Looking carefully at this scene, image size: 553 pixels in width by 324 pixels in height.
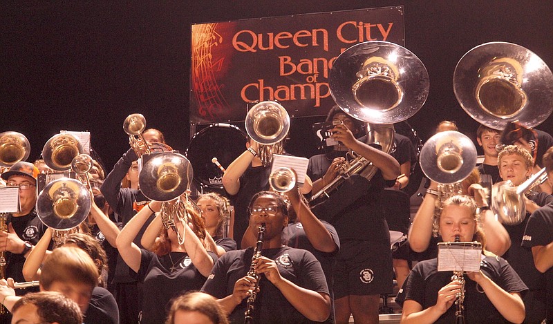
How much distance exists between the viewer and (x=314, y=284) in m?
7.61

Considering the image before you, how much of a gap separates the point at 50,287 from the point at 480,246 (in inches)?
84.7

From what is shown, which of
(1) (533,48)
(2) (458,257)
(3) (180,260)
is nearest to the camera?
(2) (458,257)

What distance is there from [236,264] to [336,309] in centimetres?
138

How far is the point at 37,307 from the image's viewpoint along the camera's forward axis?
5.07 m

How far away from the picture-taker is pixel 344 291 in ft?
29.6

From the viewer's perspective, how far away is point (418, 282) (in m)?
7.50

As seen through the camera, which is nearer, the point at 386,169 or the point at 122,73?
the point at 386,169

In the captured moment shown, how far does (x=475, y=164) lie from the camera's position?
831 cm

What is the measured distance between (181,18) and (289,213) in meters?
6.53

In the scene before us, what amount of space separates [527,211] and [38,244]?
2.86 m

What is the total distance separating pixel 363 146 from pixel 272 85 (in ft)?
15.1

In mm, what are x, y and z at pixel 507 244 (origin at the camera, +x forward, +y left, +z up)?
(8250, -1258, -448)

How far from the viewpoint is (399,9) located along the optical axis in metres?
13.3

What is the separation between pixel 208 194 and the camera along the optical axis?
9.70 m

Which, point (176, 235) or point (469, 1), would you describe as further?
point (469, 1)

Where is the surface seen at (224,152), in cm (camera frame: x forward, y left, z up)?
(1115, 38, 7)

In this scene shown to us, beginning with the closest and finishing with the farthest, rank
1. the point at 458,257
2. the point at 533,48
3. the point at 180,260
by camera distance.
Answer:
the point at 458,257 < the point at 180,260 < the point at 533,48

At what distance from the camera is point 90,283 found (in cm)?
632

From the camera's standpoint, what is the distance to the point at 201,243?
840 cm

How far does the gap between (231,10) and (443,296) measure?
7.78 meters

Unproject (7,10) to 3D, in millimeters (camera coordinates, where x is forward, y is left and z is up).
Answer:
(15289, 2715, 1533)

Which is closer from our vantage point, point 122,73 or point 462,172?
point 462,172
